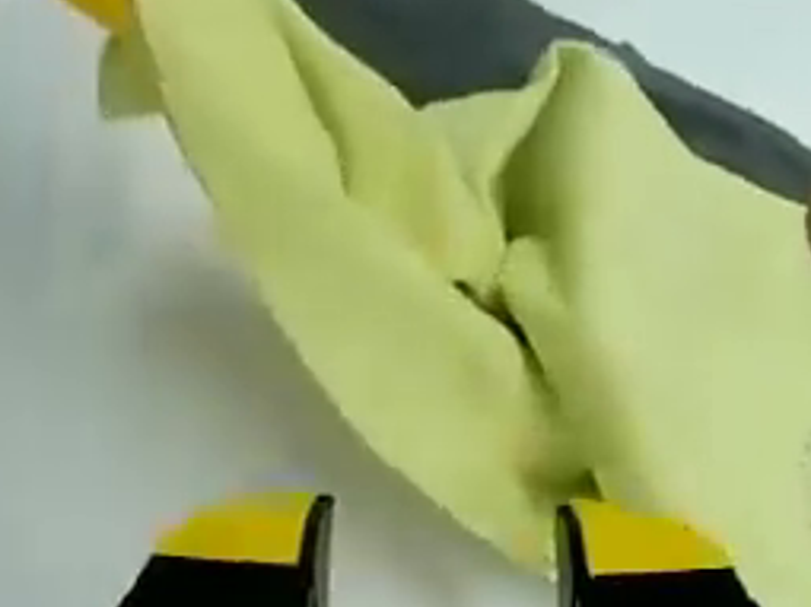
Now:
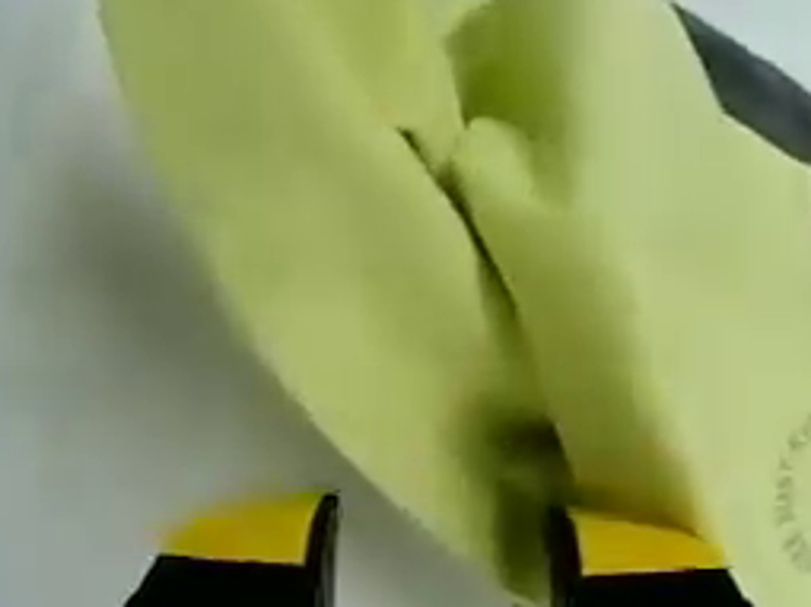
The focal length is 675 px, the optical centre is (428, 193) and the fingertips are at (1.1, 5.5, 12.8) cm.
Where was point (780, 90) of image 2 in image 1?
[766, 144]
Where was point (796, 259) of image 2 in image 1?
[794, 290]
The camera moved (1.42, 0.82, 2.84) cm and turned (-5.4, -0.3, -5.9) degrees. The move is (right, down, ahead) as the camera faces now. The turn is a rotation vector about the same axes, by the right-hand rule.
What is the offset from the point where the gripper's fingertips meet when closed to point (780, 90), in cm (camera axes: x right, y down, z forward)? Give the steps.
In image 1: (766, 144)
Lens distortion: too large to triangulate
Estimated depth ≈ 26.9 cm
Right of the camera ≈ 15.6 cm
Down from the camera ≈ -4.6 cm
From the fingertips = (right, down, depth) - fingertips = (15.6, -4.6, 26.9) - (1.1, 5.5, 12.8) = (14.5, -10.1, 14.1) cm
Between the fingers? no
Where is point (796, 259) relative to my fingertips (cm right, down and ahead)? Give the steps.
In image 1: (794, 290)
Lens distortion: too large to triangulate
Estimated depth ≈ 19.3 cm
Right of the camera ≈ 11.8 cm
Down from the camera ≈ 2.1 cm
From the fingertips = (right, down, depth) - fingertips = (11.8, 2.1, 19.3) - (1.1, 5.5, 12.8) = (10.7, -3.4, 6.5) cm
Between the fingers? no
